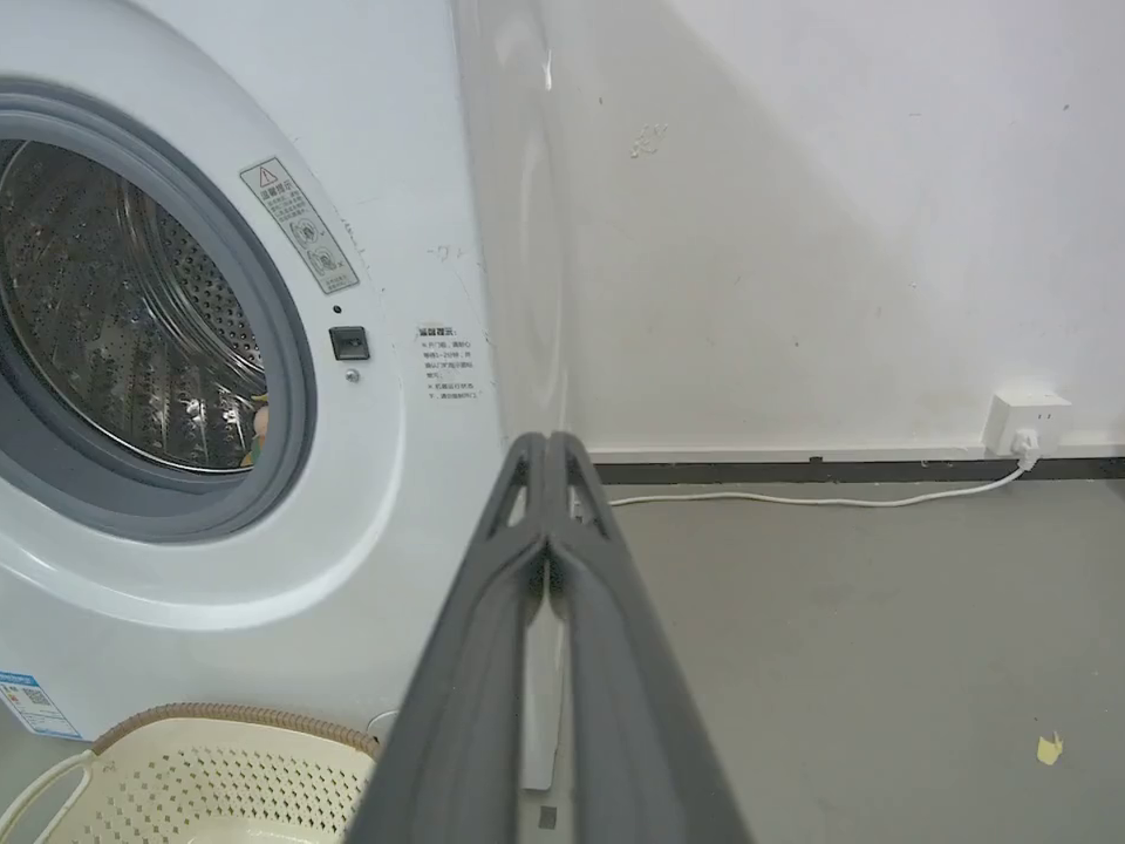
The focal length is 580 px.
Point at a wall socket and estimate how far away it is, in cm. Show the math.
Position in the image: (1023, 408)
Edges: (987, 423), (1070, 423)
Apparent size = 1070 - 987 = 83 px
Real size ≈ 11.6 cm
Distance = focal length * real size / apparent size = 580 * 11.6 / 83 = 81.1 cm
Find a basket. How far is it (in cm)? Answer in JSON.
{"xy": [205, 771], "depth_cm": 53.7}
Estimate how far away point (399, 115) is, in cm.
28.3
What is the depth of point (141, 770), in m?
0.514
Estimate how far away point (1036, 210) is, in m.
0.740
